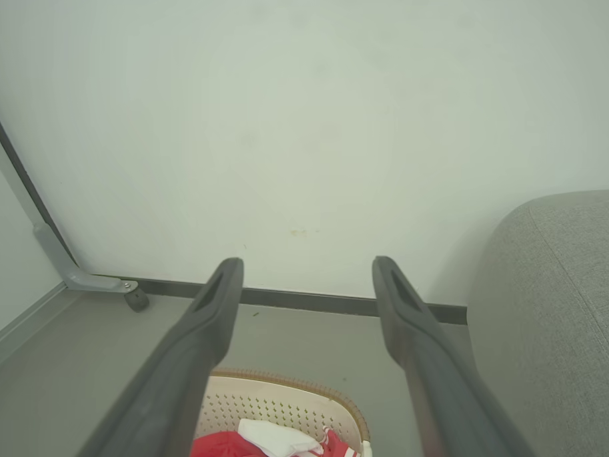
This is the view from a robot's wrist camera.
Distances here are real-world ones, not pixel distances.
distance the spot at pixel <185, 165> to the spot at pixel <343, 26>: 37 cm.
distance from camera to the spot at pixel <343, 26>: 46 cm.
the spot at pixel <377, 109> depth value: 50 cm.
